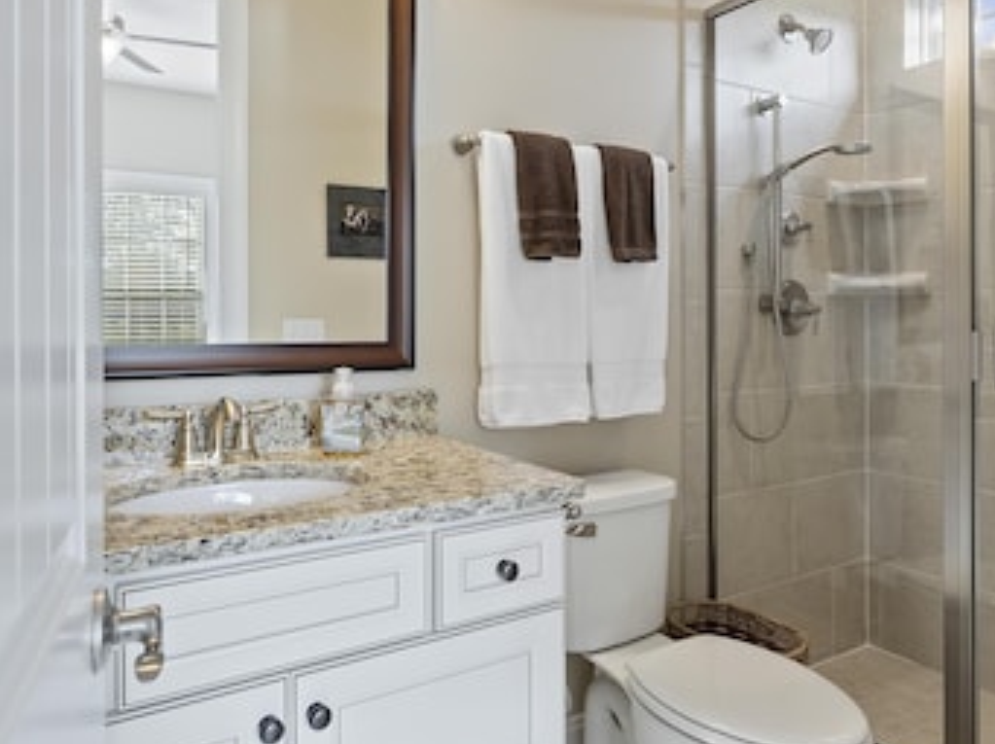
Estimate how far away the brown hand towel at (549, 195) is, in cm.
169.6
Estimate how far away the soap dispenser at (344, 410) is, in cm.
149.8
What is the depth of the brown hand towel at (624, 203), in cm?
182.0
